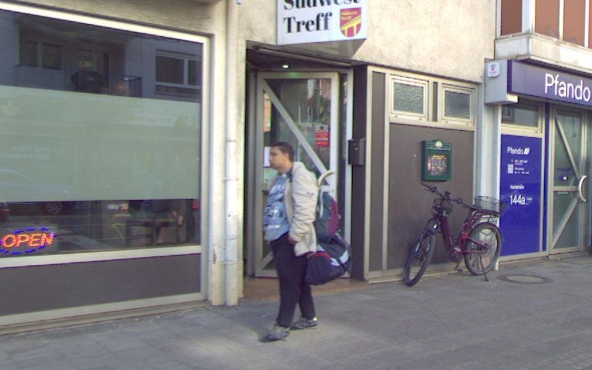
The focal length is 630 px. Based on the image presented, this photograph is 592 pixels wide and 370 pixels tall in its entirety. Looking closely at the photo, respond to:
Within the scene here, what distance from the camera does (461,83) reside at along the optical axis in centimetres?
854

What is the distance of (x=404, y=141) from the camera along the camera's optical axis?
312 inches

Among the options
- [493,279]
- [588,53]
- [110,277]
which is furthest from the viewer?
[588,53]

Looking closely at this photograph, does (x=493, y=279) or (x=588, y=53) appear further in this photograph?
(x=588, y=53)

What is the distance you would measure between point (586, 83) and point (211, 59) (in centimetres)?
613

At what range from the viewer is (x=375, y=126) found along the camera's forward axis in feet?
25.1

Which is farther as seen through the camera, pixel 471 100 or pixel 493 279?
pixel 471 100

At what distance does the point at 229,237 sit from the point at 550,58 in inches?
207

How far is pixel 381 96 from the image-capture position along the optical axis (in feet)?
25.3

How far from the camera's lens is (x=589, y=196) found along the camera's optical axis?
10.5 m

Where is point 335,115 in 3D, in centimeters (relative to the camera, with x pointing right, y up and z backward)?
(49, 80, -760)

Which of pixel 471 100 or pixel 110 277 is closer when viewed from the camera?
pixel 110 277

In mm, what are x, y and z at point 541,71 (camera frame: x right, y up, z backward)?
(3515, 1565, -8673)

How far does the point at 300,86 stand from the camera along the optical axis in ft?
29.7

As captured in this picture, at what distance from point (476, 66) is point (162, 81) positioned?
13.8 feet

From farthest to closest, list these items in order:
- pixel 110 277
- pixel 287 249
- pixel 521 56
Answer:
pixel 521 56 > pixel 110 277 > pixel 287 249

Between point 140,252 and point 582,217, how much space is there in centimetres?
757

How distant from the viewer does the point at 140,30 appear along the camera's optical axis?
6.04m

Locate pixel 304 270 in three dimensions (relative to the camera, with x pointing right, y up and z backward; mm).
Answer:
(85, -682, -5321)

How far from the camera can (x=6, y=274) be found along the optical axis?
5.48 m

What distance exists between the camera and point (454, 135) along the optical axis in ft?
27.9

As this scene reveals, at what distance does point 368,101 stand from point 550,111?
388cm

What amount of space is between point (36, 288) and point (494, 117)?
7.66 m
